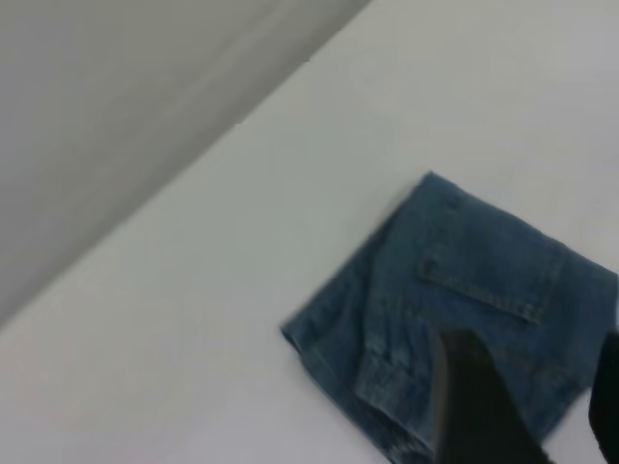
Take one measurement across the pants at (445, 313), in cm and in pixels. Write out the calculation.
Physical span ~ 25.0 cm
Opposite edges: (368, 240), (559, 422)
Span in pixels = sqrt((559 - 368)**2 + (422 - 240)**2) = 264 px
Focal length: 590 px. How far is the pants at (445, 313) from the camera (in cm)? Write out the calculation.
Distance = focal length * physical span / span in pixels = 590 * 25.0 / 264 = 55.9 cm
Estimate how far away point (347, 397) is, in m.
0.55
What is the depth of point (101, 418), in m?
0.58
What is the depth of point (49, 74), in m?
0.60
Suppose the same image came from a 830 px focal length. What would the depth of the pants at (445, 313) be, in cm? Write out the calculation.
Distance = focal length * physical span / span in pixels = 830 * 25.0 / 264 = 78.6 cm
